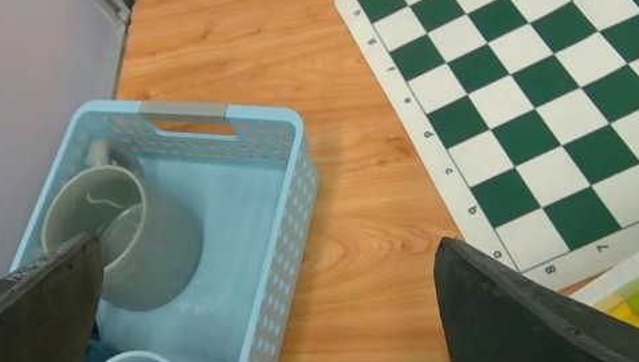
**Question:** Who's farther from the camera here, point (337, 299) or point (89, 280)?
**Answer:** point (337, 299)

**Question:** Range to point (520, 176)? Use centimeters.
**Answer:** 44.1

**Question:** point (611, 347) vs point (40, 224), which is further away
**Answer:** point (40, 224)

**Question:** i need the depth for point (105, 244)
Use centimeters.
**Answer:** 46.9

